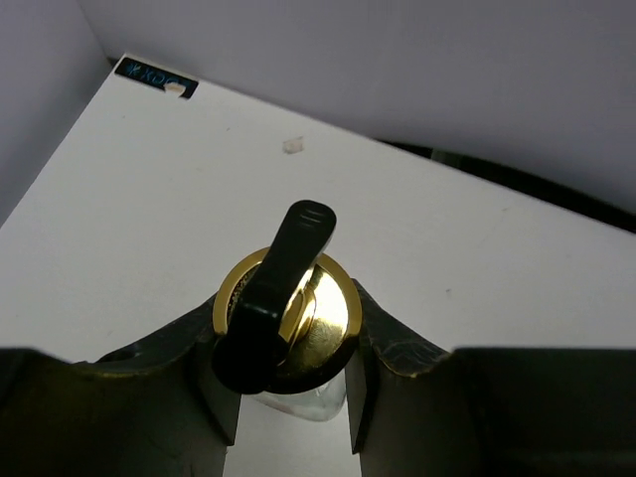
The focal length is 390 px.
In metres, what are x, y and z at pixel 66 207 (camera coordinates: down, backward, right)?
(-0.041, -0.451, -0.285)

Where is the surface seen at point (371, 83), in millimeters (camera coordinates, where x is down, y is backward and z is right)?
(-195, -479, 75)

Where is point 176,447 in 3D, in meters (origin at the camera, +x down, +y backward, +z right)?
(0.038, -0.071, -0.025)

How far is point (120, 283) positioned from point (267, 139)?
0.821 ft

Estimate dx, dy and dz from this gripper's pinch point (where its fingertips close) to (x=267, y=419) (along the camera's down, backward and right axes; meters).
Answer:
(0.163, -0.244, -0.038)

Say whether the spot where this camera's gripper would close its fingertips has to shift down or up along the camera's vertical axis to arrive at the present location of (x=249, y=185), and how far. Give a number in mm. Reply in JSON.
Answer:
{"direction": "up", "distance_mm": 87}

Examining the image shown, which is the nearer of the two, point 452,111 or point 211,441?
point 211,441

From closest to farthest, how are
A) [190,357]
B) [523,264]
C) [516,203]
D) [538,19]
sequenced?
[190,357] < [538,19] < [523,264] < [516,203]

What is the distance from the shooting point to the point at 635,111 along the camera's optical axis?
40.8 centimetres

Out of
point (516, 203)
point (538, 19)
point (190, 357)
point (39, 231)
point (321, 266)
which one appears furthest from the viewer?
point (516, 203)

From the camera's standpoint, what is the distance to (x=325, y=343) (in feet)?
0.355

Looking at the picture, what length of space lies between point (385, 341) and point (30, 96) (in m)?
0.544

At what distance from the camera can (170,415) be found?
6.5 cm

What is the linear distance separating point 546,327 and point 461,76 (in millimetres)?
309

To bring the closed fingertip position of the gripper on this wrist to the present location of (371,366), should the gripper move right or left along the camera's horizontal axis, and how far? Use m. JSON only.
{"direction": "right", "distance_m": 0.017}

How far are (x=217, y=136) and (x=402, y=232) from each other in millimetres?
267

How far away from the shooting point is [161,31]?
48.6cm

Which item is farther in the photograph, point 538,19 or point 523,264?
point 523,264

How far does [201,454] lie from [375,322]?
0.049 m

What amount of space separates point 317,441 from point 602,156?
477mm

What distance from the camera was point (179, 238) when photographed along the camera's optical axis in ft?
1.481

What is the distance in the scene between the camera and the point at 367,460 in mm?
85

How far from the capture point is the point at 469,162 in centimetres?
55.6

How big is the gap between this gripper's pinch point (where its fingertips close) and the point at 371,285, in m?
0.317

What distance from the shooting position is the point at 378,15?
15.70 inches

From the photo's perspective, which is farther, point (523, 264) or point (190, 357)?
point (523, 264)

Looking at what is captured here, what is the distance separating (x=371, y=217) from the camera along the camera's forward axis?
48.6cm
